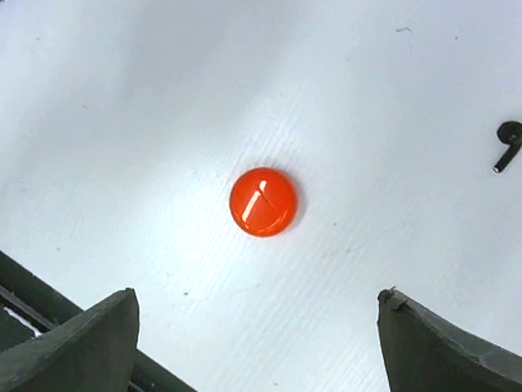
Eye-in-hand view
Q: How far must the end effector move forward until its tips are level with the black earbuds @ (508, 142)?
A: 16.3 cm
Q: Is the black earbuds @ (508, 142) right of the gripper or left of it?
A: right
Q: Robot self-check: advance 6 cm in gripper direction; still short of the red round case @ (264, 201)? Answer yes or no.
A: yes
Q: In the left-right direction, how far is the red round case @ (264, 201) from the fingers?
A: right: 0.3 cm
